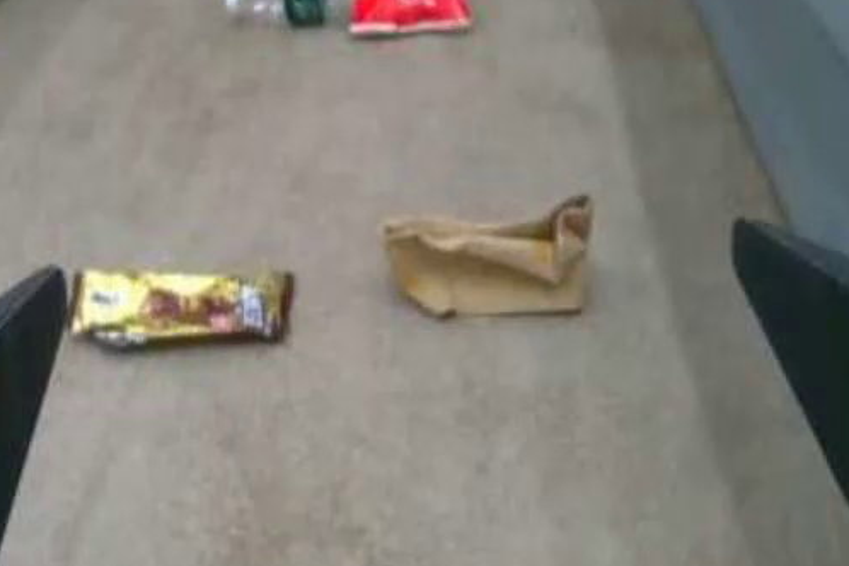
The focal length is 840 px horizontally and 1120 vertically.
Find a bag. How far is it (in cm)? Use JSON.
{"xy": [491, 261], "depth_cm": 73.2}
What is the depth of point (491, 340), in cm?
71.8
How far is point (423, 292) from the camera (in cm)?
74.6
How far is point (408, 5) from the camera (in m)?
1.15
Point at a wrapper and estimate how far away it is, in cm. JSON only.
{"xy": [183, 304], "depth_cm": 76.8}
